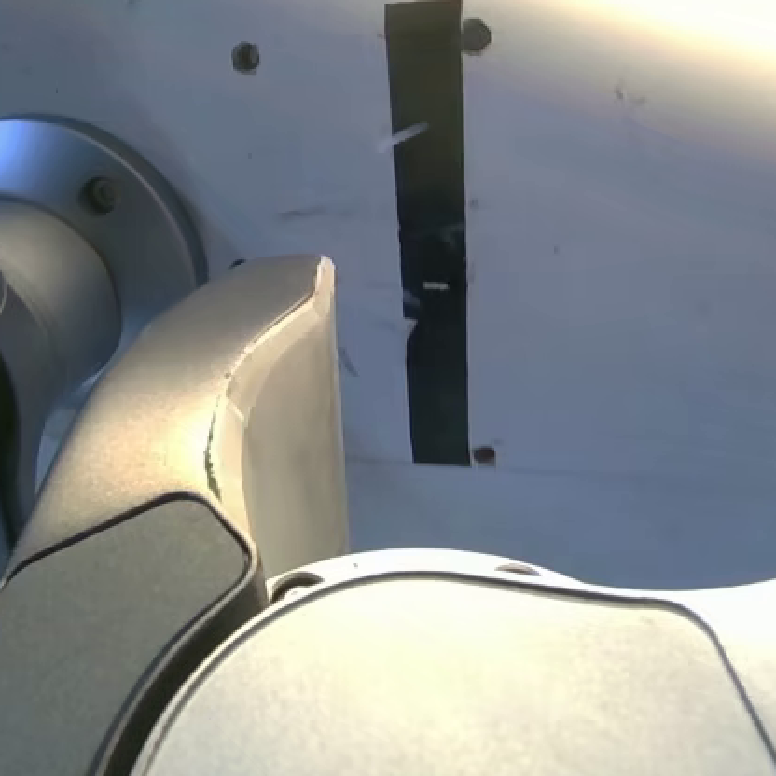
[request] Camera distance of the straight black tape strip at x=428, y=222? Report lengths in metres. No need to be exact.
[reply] Approx. 0.22 metres.
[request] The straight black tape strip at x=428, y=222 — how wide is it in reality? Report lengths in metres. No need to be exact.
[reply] Approx. 0.02 metres.
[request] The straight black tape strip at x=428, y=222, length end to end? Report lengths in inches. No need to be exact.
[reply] Approx. 6 inches.
